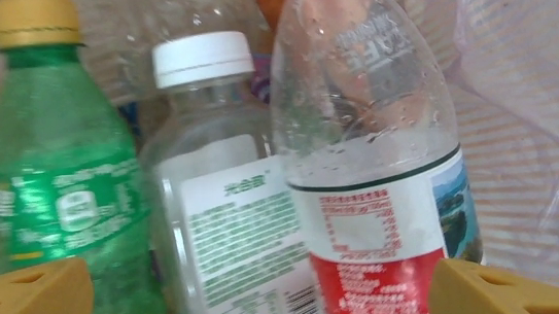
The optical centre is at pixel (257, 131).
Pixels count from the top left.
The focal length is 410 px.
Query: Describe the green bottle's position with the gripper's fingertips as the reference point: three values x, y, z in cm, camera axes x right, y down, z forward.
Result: (-6.8, -1.9, 4.3)
